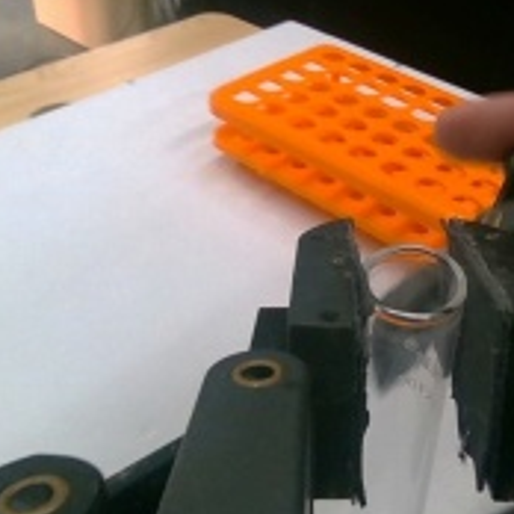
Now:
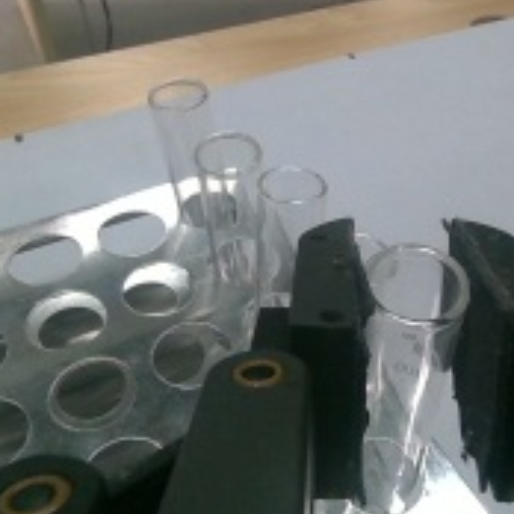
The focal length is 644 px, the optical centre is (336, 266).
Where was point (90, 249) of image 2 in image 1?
out of view
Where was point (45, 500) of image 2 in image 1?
on the gripper
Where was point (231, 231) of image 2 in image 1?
out of view
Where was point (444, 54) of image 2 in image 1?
out of view
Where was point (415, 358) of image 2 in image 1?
moved
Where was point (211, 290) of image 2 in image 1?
out of view
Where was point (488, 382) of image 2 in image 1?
on the gripper
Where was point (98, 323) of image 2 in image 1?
out of view
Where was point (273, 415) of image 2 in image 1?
on the gripper
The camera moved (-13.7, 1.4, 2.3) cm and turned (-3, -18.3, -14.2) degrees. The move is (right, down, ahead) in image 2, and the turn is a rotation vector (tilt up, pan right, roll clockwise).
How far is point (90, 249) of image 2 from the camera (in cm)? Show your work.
Match in image 1: out of view, so can't triangulate
Depth by eye ~ 17.2 cm
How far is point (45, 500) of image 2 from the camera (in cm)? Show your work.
Match in image 1: it moves with the camera, so can't triangulate
Depth by eye ~ 6.0 cm
